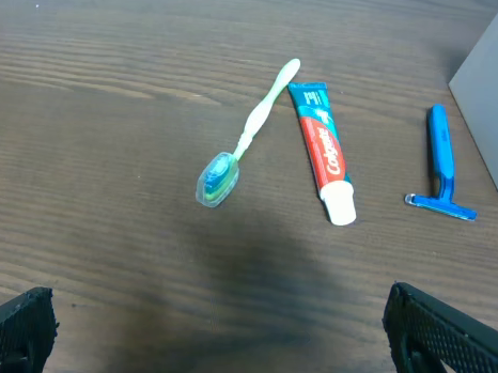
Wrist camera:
1. Which side of the blue Gillette razor at <439, 203>, left or right from the camera's view, can a gripper come in from sideways with no risk of bumping the toothbrush at <218, 179>? Answer in JSON.
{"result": "right"}
2. Making a two-panel strip of the toothbrush at <218, 179> and the blue Gillette razor at <439, 203> arranged as they are in the photo, which panel goes on the left, the blue Gillette razor at <439, 203> or the toothbrush at <218, 179>? Answer in JSON.
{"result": "the toothbrush"}
